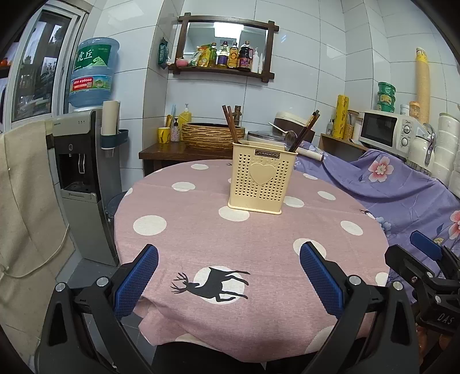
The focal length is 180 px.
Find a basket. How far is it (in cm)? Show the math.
Pixel: (262, 168)
Edge pixels: (232, 173), (288, 181)
Apparent size = sqrt((288 - 232)^2 + (181 - 173)^2) = 57 px
Real size: about 13.0 cm
Depth = focal length * real size / apparent size = 180 * 13.0 / 57 = 41.1 cm
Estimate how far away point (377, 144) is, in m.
0.787
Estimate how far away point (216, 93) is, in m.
1.169
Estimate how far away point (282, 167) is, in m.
0.376
